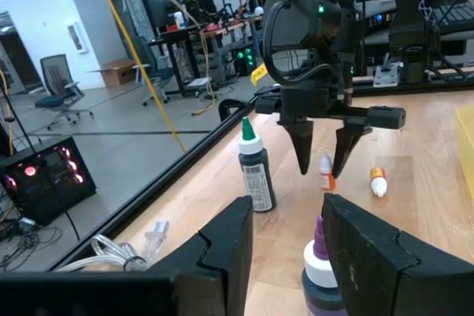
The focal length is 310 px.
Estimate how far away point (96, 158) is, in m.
2.955
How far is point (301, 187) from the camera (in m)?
0.421
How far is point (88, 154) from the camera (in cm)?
307.4
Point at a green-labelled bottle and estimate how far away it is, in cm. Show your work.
Pixel: (254, 168)
Endpoints: (245, 117), (264, 211)
Apparent size = √((264 − 245)² + (211 − 117)²) = 96 px
True size ≈ 12.1 cm
Depth = focal length × true size / apparent size = 310 × 12.1 / 96 = 39.1 cm
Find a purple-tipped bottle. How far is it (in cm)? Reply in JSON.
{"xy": [319, 258], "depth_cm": 21.4}
